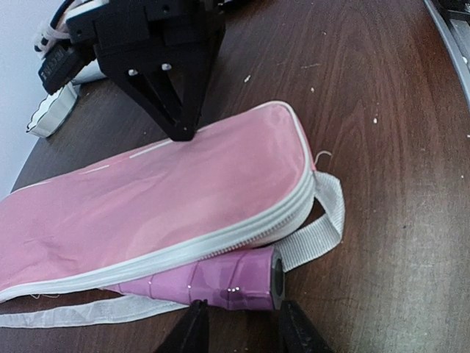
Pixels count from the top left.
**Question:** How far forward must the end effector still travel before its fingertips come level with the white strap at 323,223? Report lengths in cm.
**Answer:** 4

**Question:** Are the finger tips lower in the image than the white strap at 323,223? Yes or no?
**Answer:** yes

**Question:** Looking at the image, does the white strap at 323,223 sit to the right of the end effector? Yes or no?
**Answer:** yes

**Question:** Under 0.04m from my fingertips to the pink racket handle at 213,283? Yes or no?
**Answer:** yes

